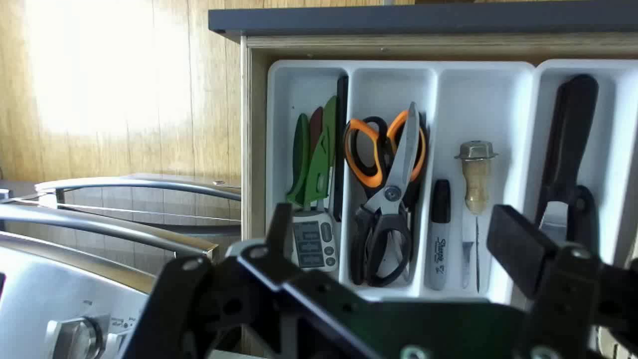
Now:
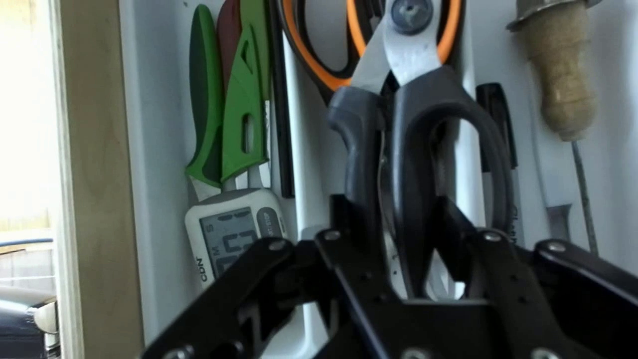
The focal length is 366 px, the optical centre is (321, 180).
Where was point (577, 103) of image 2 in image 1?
[477, 202]
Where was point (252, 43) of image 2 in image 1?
[327, 136]
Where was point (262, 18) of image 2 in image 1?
[334, 125]
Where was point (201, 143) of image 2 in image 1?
[295, 184]
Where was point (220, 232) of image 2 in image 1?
[301, 229]
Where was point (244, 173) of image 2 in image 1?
[315, 200]
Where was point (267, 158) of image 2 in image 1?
[327, 195]
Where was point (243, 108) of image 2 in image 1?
[318, 170]
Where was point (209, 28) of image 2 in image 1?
[305, 125]
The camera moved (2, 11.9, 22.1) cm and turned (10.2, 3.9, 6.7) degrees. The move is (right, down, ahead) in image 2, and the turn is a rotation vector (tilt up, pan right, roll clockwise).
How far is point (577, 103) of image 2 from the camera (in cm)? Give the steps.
Match in image 1: (477, 202)
Lens distortion: small
Corrected for the turn = (477, 202) rotated by (-10.2, -3.9, -6.7) degrees = (457, 250)
Parallax in y = 250 - 103 = 147 px
Pixels from centre = 250 - 180 = 70 px
Depth = (focal length * move down - pixels from centre * move ahead) / parallax = (366 * 11.9 - 70 * 22.1) / 147 = (4355.4 - 1547) / 147 = 2808.4 / 147 = 19.1 cm
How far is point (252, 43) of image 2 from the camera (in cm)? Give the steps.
Match in image 1: (327, 136)
Lens distortion: small
Corrected for the turn = (327, 136) rotated by (-10.2, -3.9, -6.7) degrees = (301, 202)
Parallax in y = 202 - 43 = 159 px
Pixels from centre = 202 - 180 = 22 px
Depth = (focal length * move down - pixels from centre * move ahead) / parallax = (366 * 11.9 - 22 * 22.1) / 159 = (4355.4 - 486.2) / 159 = 3869.2 / 159 = 24.3 cm
